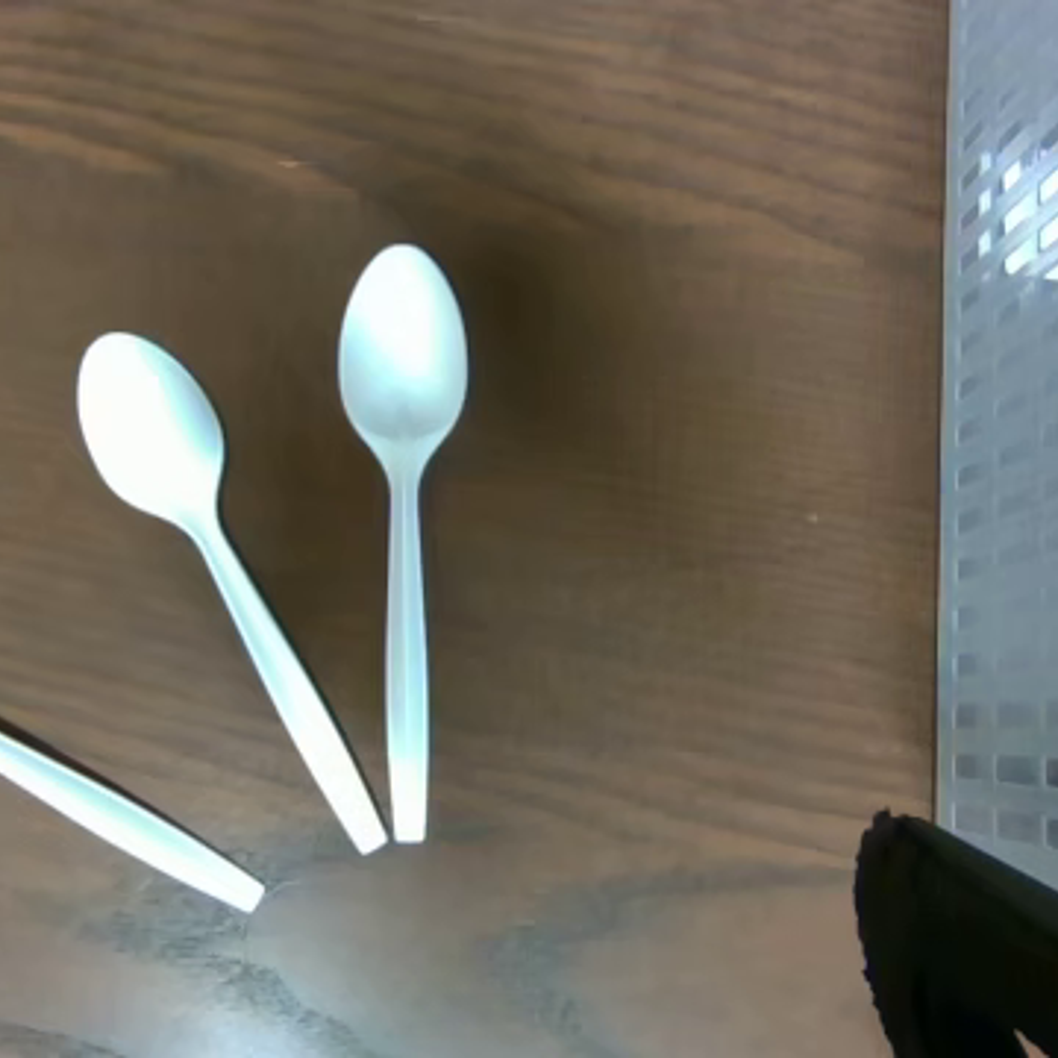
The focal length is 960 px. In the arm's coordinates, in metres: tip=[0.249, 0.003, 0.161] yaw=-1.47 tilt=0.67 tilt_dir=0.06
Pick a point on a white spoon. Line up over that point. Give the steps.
White spoon: at (404, 333)
Where the gripper would land: (376, 788)
Gap right in the picture ≈ 0.006 m
Gap up in the picture ≈ 0.128 m
Picture right, in the arm's axes = (cos(yaw), sin(yaw)) = (cos(-1.47), sin(-1.47)) = (0.101, -0.995)
Picture up, in the arm's axes = (-sin(yaw), cos(yaw)) = (0.995, 0.101)
Move = gap right × picture right + gap up × picture up = 0.006 × (0.101, -0.995) + 0.128 × (0.995, 0.101) = (0.128, 0.007) m
Goal = tip + move = (0.249, 0.003) + (0.128, 0.007) = (0.377, 0.010) m
Length of the move = √(0.128² + 0.007²) = 0.128 m
Lined up before moving (within 0.02 m)? 0.128 ≥ 0.02, so no
